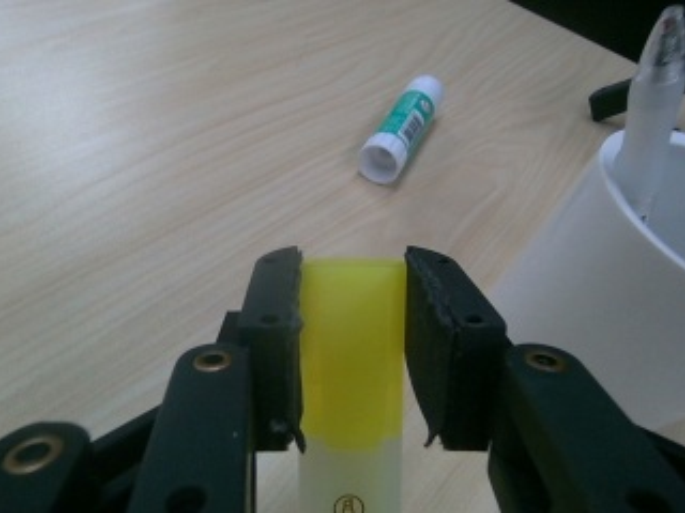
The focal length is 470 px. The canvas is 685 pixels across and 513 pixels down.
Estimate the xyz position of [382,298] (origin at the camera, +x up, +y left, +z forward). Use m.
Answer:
(-0.009, -0.008, 0.097)

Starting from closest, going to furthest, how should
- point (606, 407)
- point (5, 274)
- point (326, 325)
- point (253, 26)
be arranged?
point (606, 407)
point (326, 325)
point (5, 274)
point (253, 26)

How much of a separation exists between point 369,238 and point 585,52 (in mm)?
381

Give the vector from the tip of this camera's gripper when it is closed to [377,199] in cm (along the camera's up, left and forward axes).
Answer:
(3.9, -1.8, 15.0)

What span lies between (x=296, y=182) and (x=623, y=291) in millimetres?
165

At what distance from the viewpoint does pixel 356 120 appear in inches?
12.12

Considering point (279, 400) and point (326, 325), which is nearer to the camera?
point (279, 400)

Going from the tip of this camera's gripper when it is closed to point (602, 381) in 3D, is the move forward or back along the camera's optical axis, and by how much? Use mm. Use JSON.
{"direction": "forward", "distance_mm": 51}

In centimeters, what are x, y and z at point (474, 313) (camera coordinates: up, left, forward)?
(-0.9, -2.2, 7.9)

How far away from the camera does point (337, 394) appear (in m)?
0.097

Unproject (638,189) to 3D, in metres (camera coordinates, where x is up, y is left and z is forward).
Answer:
(0.021, -0.090, 0.147)

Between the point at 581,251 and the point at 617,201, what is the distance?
20 mm

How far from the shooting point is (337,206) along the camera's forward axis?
0.828 ft

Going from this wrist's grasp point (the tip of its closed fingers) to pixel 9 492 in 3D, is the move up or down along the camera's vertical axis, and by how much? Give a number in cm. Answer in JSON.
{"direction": "down", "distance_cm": 1.8}

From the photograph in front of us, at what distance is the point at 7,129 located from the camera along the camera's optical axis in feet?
0.757

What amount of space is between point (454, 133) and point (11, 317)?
0.279 meters

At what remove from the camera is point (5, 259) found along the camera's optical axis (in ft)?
0.604

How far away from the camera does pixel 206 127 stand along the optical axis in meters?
0.268

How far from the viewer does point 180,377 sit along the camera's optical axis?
0.065 meters

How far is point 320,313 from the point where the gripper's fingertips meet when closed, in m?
0.019

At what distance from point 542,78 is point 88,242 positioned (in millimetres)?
389

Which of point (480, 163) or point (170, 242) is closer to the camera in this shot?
point (170, 242)

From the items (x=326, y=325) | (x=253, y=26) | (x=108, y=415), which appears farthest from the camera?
(x=253, y=26)

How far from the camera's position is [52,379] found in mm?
160

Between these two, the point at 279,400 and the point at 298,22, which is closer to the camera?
the point at 279,400

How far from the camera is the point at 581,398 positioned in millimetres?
64

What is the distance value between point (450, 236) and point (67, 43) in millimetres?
274
